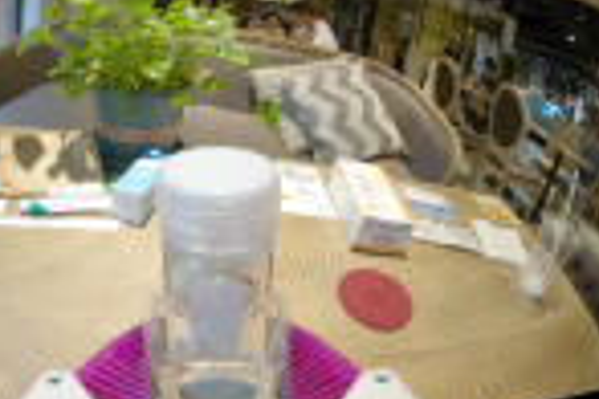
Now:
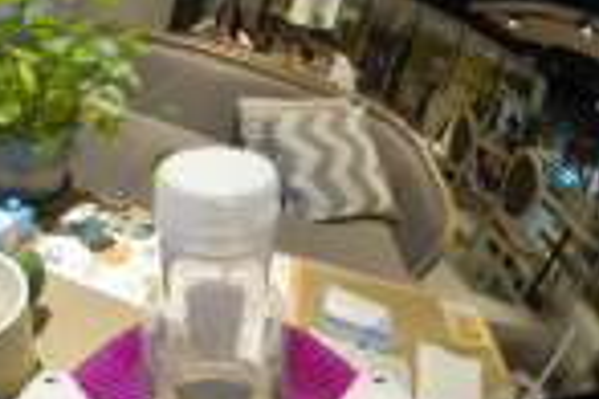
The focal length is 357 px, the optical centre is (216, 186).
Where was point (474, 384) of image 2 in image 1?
[517, 243]
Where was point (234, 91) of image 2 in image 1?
[243, 64]
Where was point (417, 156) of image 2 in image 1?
[416, 99]
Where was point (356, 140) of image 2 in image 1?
[363, 91]
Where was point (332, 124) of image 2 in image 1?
[339, 80]
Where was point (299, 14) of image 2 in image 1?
out of view
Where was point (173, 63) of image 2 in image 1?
hidden
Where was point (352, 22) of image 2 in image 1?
out of view
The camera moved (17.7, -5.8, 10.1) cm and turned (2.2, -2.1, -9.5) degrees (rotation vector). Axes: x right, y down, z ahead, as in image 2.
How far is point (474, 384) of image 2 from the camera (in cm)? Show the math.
Match in image 1: (517, 243)
Lens distortion: too large to triangulate
Estimated depth ≈ 32.1 cm
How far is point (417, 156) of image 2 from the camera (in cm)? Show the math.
Match in image 1: (416, 99)
Lens distortion: too large to triangulate
Estimated depth ≈ 112.7 cm
